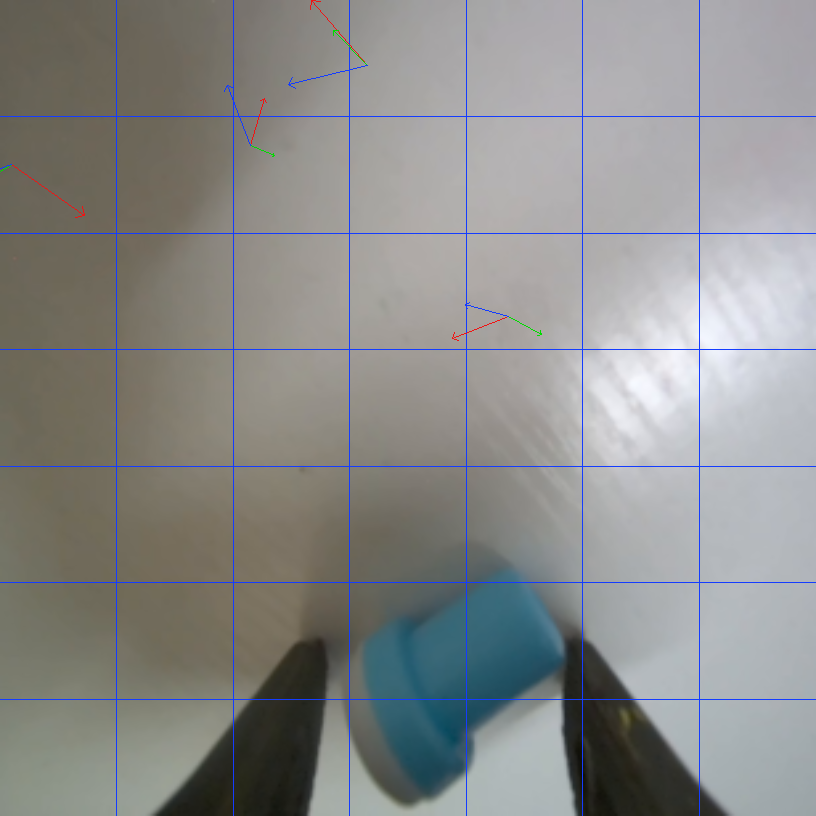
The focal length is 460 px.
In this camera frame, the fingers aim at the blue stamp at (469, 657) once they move up.
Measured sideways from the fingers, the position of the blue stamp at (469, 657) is 5mm right.
